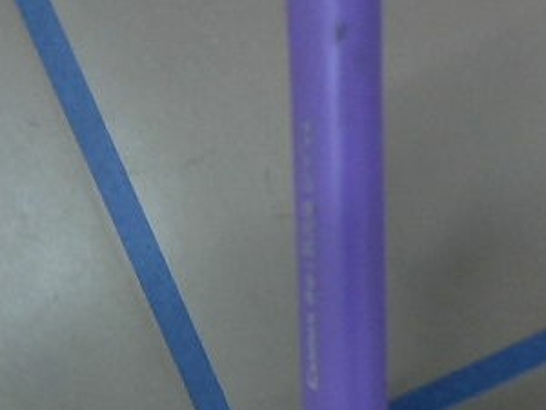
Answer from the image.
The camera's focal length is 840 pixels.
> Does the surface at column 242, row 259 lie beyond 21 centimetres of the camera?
yes
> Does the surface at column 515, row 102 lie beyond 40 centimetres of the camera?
no
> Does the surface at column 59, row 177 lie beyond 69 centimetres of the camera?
no
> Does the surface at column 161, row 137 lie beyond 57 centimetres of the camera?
no
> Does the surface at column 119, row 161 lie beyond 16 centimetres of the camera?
yes
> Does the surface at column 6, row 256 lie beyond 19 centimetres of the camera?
yes
